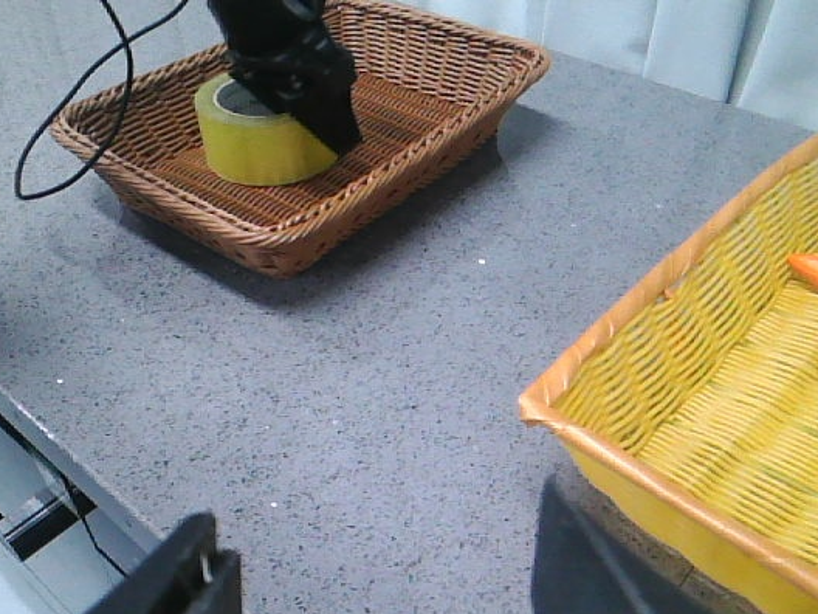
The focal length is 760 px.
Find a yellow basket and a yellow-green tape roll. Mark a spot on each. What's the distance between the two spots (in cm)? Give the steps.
Yellow basket: pixel (693, 403), depth ≈ 42.1 cm
Yellow-green tape roll: pixel (256, 146), depth ≈ 56.1 cm
Offset across the image ≈ 31.6 cm
Depth offset = 56.1 − 42.1 = 14.0 cm
Straight-line distance = √(offset across the image² + depth offset²) = √(31.6² + 14.0²) = 34.6 cm
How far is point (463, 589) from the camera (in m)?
0.36
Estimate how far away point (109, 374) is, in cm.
46.2
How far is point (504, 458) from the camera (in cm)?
41.3
